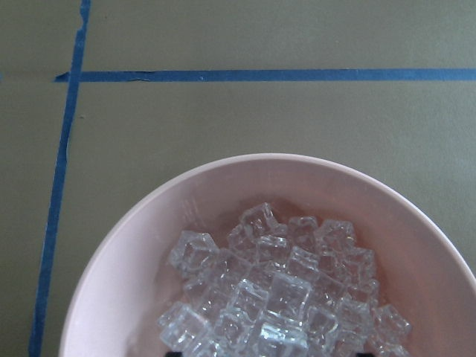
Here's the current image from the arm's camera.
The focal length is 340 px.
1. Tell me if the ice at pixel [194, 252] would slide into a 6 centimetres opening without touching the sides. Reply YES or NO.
YES
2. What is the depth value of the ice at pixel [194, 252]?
Roughly 22.6 centimetres from the viewpoint.
